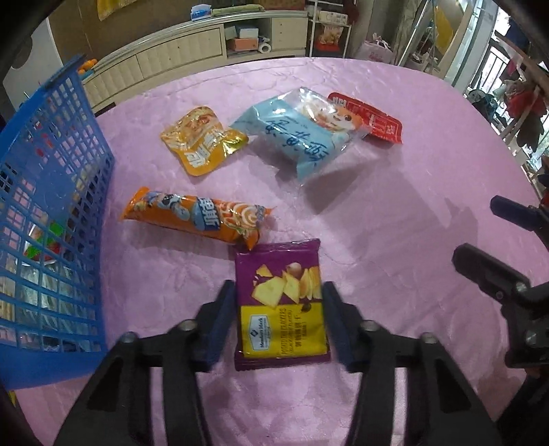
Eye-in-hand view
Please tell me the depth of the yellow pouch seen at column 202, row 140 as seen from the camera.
approx. 17.0cm
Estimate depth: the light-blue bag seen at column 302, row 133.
approx. 13.5cm
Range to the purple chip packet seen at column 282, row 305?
approx. 11.2cm
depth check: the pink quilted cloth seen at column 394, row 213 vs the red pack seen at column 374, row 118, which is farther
the red pack
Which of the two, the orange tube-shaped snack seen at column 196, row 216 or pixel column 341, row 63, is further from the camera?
pixel column 341, row 63
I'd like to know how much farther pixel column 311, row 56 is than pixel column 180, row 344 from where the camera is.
approx. 108.5cm
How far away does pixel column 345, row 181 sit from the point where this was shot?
approx. 16.0cm
